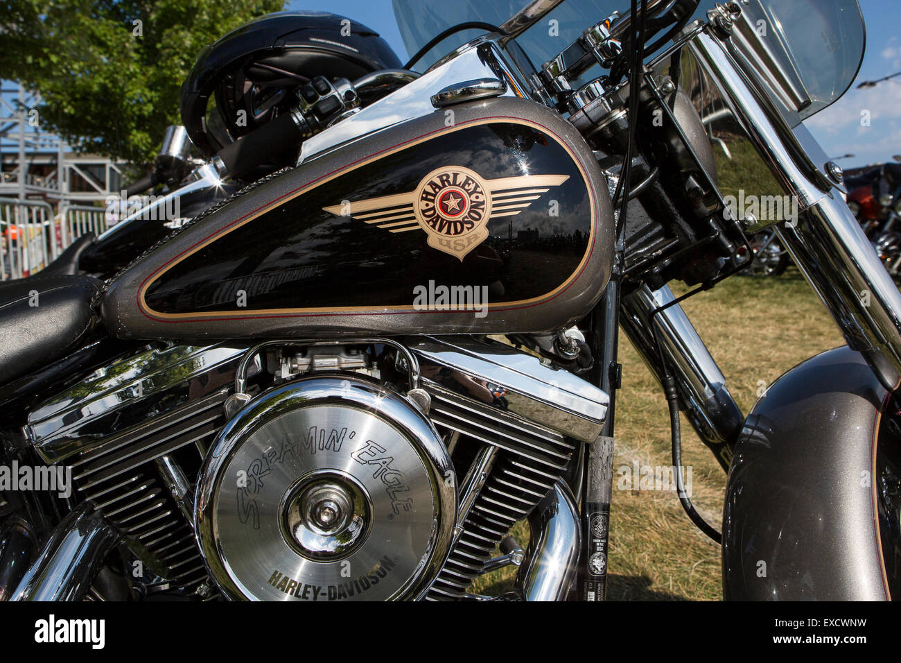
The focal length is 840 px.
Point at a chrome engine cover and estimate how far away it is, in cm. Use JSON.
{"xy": [326, 496], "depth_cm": 65.3}
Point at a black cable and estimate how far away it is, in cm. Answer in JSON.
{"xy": [678, 440], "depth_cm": 77.8}
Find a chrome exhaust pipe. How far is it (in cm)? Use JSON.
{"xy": [550, 548], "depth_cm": 71.4}
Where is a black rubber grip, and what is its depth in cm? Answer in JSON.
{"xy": [260, 146], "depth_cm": 80.9}
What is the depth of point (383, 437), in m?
0.653
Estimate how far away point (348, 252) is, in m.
0.668
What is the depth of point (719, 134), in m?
0.726
